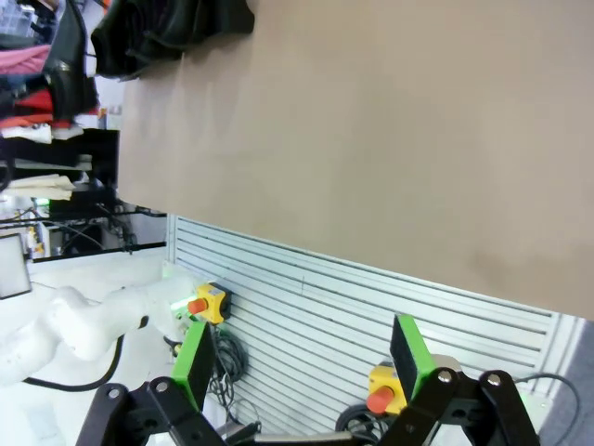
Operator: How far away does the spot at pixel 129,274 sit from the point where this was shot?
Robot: 1.100 metres
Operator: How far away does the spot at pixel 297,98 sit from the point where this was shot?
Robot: 0.484 metres
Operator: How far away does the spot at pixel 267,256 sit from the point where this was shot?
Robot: 0.743 metres
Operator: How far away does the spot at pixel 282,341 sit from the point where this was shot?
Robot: 0.744 metres
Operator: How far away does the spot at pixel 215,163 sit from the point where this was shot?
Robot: 0.611 metres
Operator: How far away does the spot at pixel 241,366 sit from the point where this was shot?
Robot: 0.817 metres
